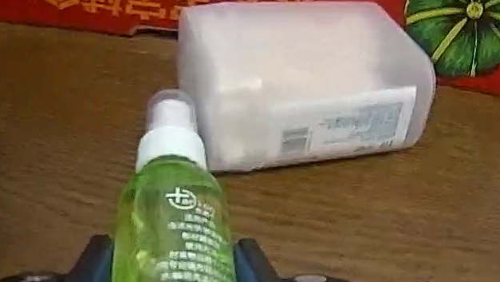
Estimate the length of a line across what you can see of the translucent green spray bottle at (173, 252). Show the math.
Physical size: about 2.5 cm
Edges: (114, 252), (232, 252)
Size in the image = 232 - 114 = 118 px
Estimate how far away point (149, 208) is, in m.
0.132
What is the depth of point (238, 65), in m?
0.200
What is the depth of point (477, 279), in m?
0.168
